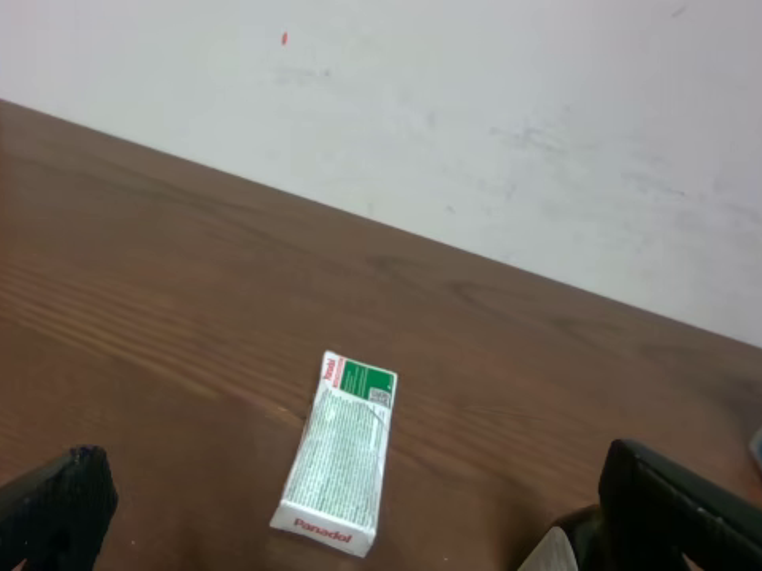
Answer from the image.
- gripper aperture needed for the green-and-white box? Round it. Reply in plain English.
- About 5 cm.
- Range to the green-and-white box? Round it. Reply in plain English.
- The green-and-white box sits about 25 cm away.
